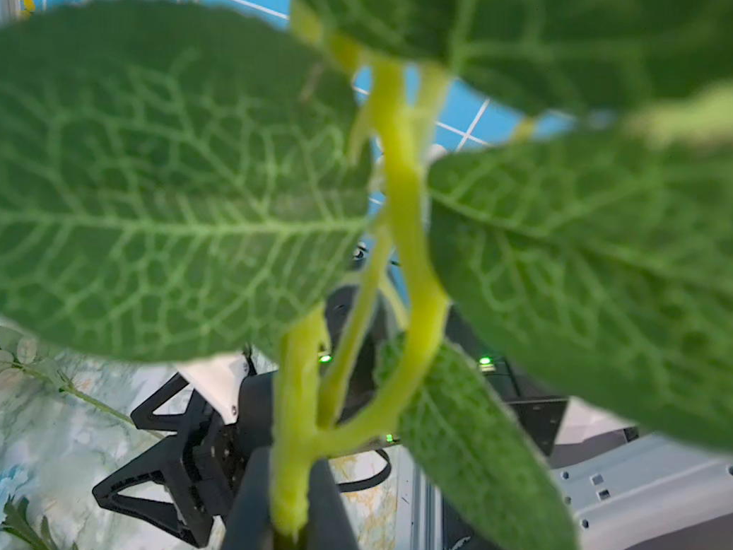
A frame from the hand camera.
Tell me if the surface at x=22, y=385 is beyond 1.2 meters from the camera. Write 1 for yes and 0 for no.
0

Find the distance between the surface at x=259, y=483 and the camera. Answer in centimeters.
Roughly 8.4 centimeters

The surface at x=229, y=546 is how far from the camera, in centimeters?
Roughly 7.2 centimeters

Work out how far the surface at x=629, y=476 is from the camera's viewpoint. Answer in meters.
Roughly 0.418 meters

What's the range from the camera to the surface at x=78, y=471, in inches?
Roughly 18.7 inches

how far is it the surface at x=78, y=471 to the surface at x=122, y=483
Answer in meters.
Roughly 0.239 meters

